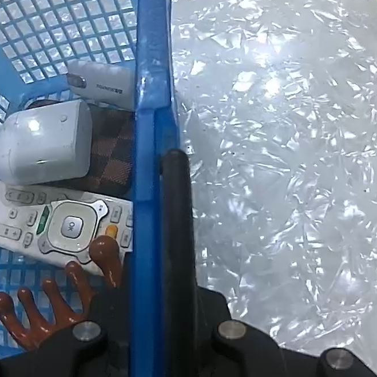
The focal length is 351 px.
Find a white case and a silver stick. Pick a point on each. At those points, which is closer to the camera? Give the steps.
White case: pixel (44, 150), depth ≈ 19.1 cm
Silver stick: pixel (102, 81), depth ≈ 22.5 cm
Depths: 19.1 < 22.5
Answer: white case
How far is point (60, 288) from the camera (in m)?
0.207
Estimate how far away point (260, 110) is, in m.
0.244
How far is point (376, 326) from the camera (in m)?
0.165
